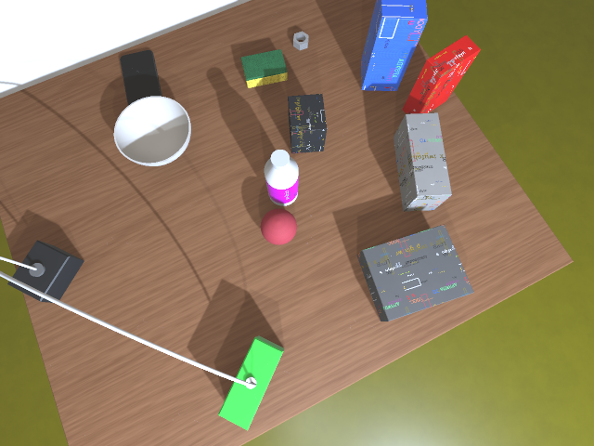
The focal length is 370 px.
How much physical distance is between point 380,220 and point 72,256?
22.36 inches

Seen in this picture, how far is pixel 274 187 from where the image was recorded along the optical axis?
0.629 metres

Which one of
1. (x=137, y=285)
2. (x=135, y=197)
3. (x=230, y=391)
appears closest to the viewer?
(x=230, y=391)

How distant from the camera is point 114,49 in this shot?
83.4 centimetres

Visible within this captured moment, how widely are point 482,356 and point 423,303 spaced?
0.866 meters

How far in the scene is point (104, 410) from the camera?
0.621 m

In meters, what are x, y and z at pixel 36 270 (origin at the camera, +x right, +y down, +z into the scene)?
(-0.444, 0.082, 0.628)

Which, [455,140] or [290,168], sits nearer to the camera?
[290,168]

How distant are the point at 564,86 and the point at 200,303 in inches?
69.45

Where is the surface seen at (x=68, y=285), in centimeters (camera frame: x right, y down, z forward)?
(-41.8, 11.4, 67.2)

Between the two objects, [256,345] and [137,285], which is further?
[137,285]

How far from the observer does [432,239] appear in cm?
64.2

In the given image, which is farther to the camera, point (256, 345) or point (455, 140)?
point (455, 140)

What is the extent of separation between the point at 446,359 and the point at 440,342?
2.28 inches

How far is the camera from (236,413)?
0.551 metres

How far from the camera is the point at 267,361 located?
22.49 inches

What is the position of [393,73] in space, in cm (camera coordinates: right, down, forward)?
(19.4, -29.8, 73.5)

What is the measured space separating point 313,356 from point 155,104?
22.41 inches

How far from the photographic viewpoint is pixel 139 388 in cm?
63.0

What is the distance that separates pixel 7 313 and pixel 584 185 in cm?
222.6

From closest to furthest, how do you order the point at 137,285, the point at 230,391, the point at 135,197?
the point at 230,391 < the point at 137,285 < the point at 135,197

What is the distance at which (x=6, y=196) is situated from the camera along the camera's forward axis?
0.722m

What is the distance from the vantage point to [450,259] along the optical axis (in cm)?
63.3
